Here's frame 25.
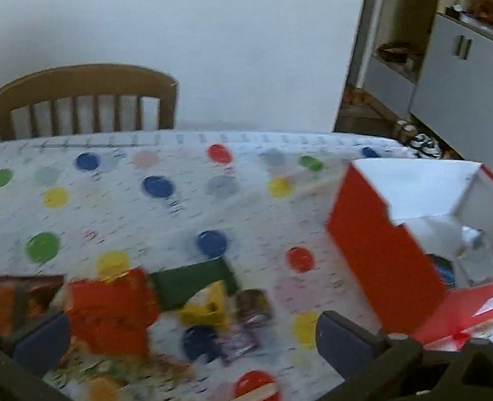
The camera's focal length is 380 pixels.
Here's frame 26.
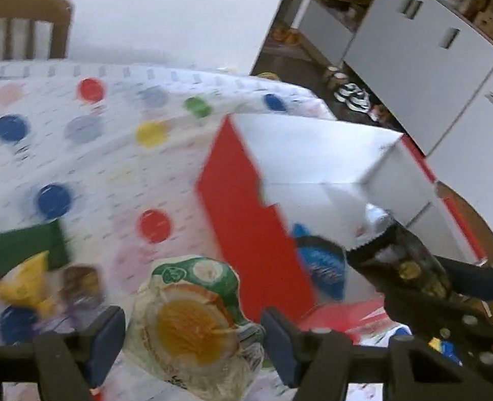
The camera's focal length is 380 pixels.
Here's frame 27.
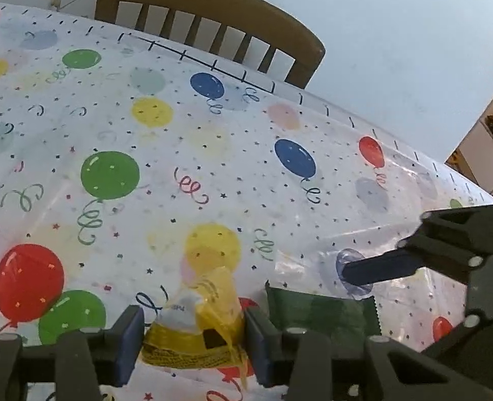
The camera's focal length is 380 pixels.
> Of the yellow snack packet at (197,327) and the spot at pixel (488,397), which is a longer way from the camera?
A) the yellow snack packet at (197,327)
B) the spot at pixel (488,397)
A
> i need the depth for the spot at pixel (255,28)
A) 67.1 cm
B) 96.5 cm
A
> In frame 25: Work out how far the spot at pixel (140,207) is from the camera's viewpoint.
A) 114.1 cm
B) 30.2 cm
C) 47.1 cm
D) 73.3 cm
C
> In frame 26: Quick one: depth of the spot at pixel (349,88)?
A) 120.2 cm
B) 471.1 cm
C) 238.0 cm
C
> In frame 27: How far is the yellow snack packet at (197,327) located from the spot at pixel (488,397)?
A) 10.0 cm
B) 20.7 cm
A
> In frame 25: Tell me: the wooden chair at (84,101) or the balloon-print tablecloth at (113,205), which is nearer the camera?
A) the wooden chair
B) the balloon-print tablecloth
B
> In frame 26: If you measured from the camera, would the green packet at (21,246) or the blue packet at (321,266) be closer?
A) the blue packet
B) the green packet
B
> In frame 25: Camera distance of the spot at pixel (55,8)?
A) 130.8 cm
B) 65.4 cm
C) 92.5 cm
C
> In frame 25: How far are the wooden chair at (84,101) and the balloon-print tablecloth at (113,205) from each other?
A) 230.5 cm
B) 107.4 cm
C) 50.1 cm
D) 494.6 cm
C
